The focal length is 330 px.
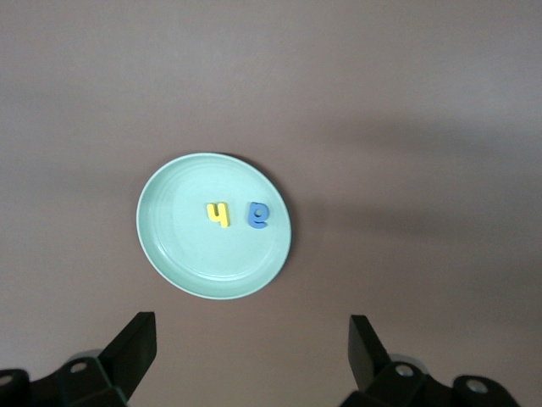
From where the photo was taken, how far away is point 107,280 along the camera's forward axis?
19.21 inches

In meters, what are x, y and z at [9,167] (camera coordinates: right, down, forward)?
(-0.361, -0.054, 0.445)

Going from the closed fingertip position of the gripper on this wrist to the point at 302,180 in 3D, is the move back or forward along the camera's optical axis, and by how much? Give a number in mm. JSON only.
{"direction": "forward", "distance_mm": 246}

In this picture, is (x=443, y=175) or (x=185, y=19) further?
(x=443, y=175)

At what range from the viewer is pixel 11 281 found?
0.505 m

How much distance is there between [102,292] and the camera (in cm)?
49.6

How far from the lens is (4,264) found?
49.7cm

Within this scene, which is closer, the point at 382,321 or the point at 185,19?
the point at 185,19

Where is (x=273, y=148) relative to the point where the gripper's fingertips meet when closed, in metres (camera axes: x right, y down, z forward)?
(0.011, -0.133, 0.237)

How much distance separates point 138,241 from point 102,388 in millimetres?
397

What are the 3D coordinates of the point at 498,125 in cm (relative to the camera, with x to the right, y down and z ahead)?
(25.5, -9.2, 36.8)

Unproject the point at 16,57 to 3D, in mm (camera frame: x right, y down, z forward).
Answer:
(-313, -182, 397)

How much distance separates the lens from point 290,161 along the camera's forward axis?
0.405 m

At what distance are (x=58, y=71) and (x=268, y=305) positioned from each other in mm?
407

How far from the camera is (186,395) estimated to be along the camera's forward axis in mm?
548

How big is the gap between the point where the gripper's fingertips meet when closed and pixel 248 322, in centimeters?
34.2

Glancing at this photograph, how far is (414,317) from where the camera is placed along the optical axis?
1.496 ft

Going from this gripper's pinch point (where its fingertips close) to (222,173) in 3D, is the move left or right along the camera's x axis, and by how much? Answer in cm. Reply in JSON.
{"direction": "left", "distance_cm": 5.4}

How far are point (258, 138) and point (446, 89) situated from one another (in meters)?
0.219

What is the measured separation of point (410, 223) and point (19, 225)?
546 mm

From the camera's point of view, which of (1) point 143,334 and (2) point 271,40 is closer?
(1) point 143,334

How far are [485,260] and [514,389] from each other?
22.1cm

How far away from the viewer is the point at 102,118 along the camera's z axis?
0.411 metres

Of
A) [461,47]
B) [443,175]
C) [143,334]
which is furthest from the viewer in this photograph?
[443,175]

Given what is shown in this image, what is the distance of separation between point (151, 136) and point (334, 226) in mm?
259

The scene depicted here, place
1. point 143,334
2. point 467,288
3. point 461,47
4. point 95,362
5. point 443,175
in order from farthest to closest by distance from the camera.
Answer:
point 467,288 > point 443,175 > point 461,47 > point 143,334 > point 95,362

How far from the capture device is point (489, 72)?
1.157 ft
